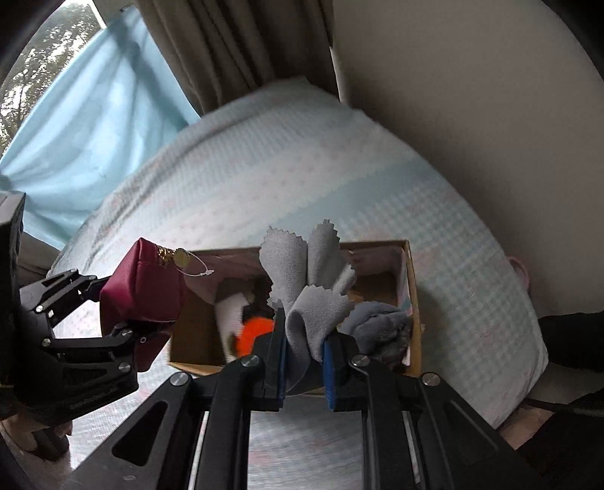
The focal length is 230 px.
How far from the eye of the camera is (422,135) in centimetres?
49.8

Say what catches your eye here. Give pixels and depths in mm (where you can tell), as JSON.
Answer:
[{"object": "plain wall", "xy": [472, 94]}, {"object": "grey cloth", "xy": [302, 279]}, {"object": "beige curtain", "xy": [234, 49]}, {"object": "open cardboard box", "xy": [413, 302], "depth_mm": 218}, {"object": "bed", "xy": [302, 170], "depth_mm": 452}]

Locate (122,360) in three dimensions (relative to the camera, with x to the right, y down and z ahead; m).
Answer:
(-0.099, 0.057, 0.090)

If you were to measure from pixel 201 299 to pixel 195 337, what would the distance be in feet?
0.202

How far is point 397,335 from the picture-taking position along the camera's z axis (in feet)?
0.694

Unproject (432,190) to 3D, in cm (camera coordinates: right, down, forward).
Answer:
(24.6, -13.0, 37.6)

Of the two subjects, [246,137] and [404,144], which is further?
[246,137]

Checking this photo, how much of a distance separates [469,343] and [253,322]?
1.057ft

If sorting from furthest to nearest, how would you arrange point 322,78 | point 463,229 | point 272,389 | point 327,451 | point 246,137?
point 322,78, point 246,137, point 463,229, point 327,451, point 272,389

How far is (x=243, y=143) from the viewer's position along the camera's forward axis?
21.05 inches

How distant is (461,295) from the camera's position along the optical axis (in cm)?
29.5

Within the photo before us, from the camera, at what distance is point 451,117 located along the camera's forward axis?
14.52 inches

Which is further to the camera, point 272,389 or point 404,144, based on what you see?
point 404,144

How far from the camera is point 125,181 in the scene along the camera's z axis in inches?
22.26

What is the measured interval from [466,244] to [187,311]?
1.523 feet

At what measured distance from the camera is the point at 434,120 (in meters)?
0.422

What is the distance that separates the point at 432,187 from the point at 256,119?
489mm

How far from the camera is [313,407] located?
0.931 ft
